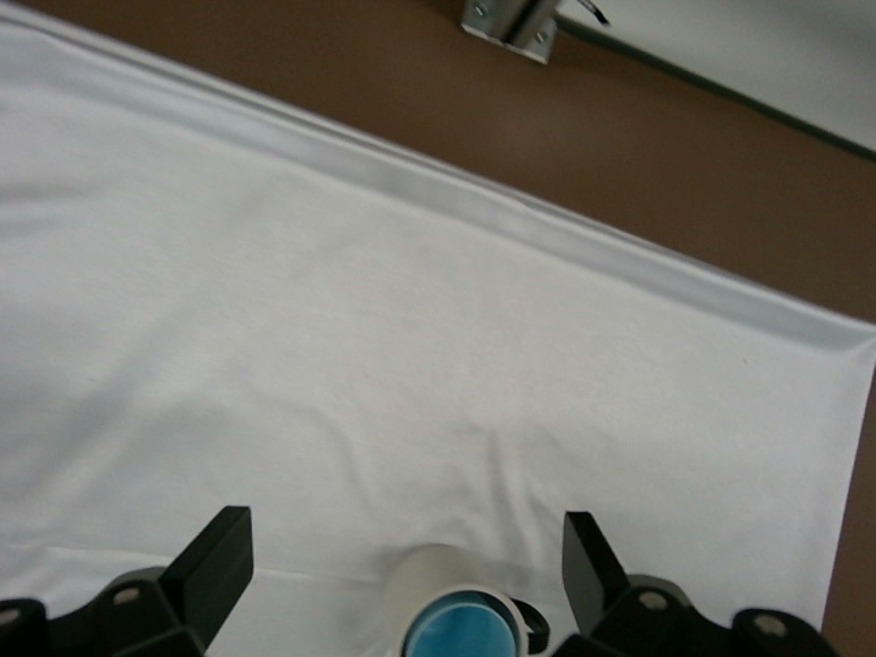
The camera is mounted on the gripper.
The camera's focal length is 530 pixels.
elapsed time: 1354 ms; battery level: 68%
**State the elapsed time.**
1354 ms

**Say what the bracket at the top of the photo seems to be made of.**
Shiny metal

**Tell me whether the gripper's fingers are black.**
Yes, they're black.

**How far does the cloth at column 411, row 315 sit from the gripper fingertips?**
285 millimetres

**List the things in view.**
There is a white cloth on a brown surface, a mug with a blue inside, two black gripper fingers, a metal bracket and a short piece of dark cable.

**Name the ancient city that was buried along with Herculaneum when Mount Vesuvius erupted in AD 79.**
The city was Pompeii.

